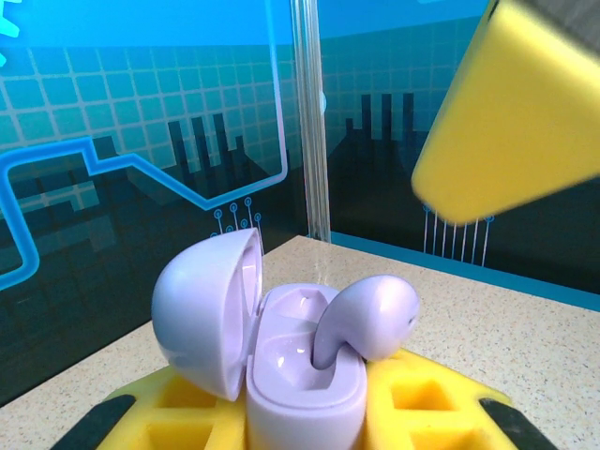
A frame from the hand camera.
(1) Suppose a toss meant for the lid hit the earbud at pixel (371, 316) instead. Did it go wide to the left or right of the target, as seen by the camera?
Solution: right
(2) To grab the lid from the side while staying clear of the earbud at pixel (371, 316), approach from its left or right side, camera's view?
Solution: left
